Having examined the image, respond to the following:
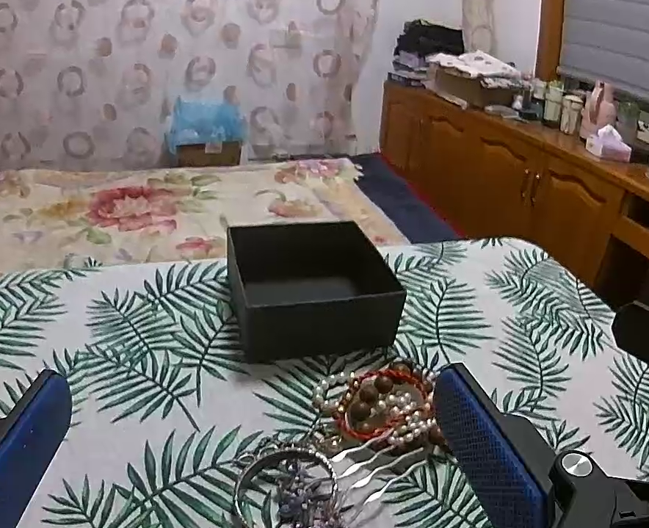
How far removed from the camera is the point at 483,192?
1782 mm

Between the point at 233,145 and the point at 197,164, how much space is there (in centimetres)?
21.0

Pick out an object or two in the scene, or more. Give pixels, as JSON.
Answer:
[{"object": "silver bangle", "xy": [288, 501]}]

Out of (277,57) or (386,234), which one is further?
(277,57)

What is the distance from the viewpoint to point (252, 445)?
0.919 ft

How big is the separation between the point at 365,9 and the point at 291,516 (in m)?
2.365

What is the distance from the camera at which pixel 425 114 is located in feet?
6.839

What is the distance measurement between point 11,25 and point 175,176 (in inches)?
47.85

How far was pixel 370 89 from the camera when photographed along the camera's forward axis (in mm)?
2370

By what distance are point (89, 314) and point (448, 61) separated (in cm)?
191.5

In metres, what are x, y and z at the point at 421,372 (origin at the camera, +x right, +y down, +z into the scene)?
(0.074, 0.080, 0.326)

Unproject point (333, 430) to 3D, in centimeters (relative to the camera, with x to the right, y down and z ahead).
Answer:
(0.9, 11.5, 29.9)

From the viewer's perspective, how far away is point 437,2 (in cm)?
217.9

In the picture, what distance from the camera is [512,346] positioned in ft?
1.300

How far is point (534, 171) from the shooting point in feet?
4.979

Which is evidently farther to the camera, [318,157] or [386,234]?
[318,157]

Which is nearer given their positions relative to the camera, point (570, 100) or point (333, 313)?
point (333, 313)

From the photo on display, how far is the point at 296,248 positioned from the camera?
444 millimetres
